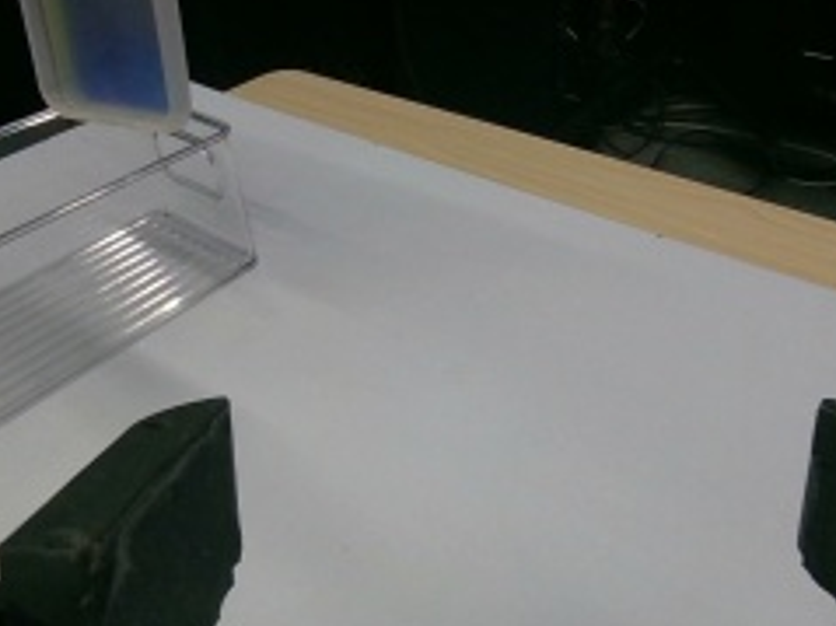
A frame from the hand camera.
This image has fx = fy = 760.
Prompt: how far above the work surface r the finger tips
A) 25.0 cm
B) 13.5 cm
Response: B

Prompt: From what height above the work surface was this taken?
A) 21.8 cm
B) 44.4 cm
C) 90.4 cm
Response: A

